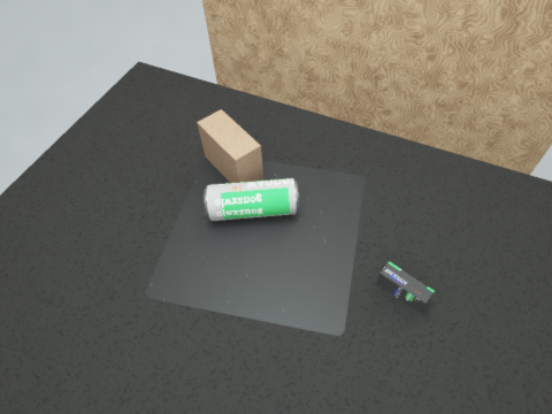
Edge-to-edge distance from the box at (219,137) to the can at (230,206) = 0.6 cm
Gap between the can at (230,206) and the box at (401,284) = 14.8 cm
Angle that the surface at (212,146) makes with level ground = 89 degrees
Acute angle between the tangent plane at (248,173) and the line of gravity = 0 degrees
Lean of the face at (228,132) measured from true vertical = 90 degrees
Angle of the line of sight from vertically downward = 35 degrees
